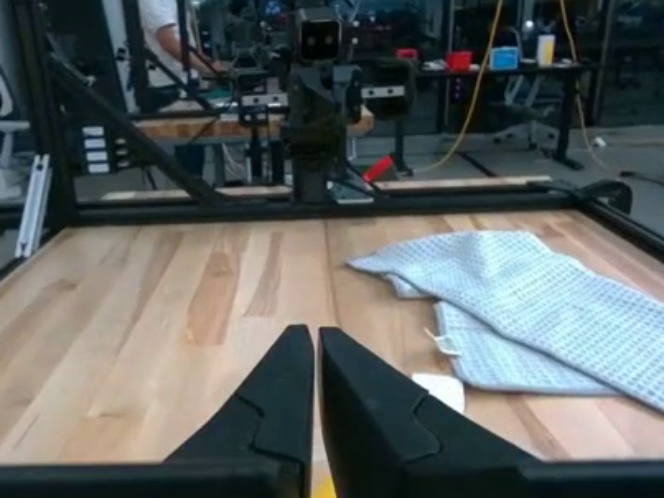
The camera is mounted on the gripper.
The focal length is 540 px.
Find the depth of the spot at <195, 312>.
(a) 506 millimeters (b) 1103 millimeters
a

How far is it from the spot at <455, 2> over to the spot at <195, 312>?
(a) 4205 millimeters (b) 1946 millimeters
a

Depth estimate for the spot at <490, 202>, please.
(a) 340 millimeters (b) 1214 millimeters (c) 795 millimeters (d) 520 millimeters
c

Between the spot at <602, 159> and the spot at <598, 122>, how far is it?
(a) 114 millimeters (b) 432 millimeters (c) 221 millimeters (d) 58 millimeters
b

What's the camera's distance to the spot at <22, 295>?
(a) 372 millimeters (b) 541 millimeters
b

